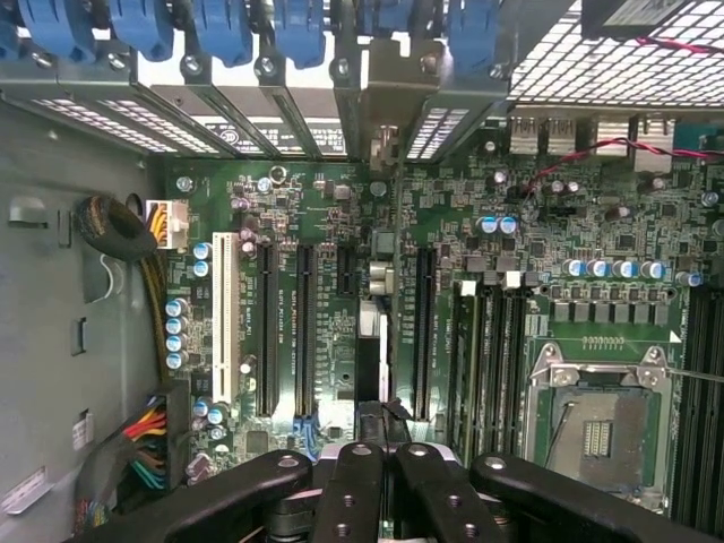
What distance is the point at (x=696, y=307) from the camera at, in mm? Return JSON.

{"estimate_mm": 228}

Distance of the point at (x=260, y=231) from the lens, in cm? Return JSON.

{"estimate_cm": 23.0}

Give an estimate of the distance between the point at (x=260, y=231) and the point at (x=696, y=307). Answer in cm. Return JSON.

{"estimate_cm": 22.9}

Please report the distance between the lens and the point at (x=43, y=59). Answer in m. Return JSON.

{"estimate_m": 0.117}

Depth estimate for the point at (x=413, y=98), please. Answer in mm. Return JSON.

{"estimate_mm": 125}

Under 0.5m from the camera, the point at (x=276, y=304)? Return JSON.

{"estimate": true}

